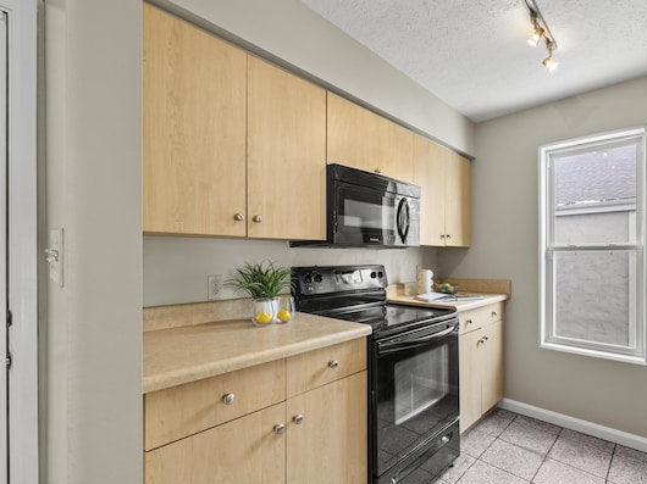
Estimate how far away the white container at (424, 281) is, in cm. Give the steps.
Edges: (425, 268), (425, 293)
Real size ~ 21.2 cm
Size in the image = 293 - 268 = 25 px
Focal length ~ 340 px
Depth = focal length * real size / size in the image = 340 * 21.2 / 25 = 288.3 cm
